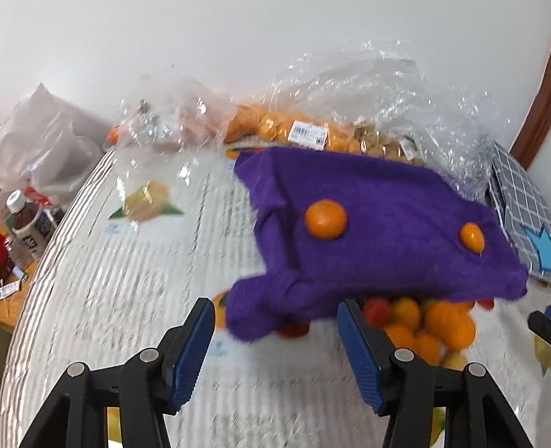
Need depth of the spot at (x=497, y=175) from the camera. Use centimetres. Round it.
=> Somewhere near 36 cm.
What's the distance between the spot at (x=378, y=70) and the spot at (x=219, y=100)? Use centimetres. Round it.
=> About 28 cm.
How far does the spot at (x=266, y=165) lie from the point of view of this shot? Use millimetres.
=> That's 296 mm.
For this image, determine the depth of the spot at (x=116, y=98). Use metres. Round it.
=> Estimated at 0.41 m.
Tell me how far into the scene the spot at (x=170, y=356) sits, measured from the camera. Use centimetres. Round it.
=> 7 cm or so.
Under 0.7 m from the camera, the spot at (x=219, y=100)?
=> yes
